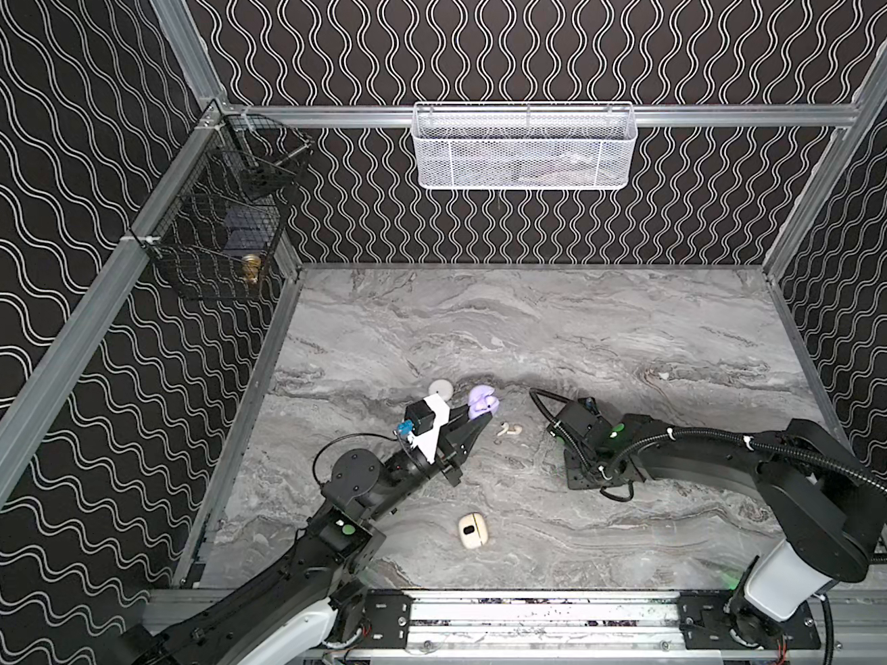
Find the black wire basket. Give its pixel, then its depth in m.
(222, 215), 0.946 m
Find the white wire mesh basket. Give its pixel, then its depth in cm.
(506, 146), 103.9 cm
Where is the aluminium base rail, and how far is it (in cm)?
(445, 624), 77.0 cm
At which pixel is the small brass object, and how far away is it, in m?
(249, 261), 0.832 m
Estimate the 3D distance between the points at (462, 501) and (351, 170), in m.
0.711
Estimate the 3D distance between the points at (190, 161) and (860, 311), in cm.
122.6
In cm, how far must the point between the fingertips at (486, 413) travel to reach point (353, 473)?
20.6
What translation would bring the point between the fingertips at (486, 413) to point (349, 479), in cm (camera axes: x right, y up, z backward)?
-15.3, -5.1, 13.8
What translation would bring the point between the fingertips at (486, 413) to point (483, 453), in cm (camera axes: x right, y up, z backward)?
-1.4, -11.2, -20.8
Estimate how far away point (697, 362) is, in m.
1.059
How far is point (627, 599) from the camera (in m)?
0.790
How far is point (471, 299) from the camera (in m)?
1.170
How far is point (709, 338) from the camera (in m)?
1.098
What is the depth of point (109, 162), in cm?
68.9
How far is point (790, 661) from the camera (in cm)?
73.4
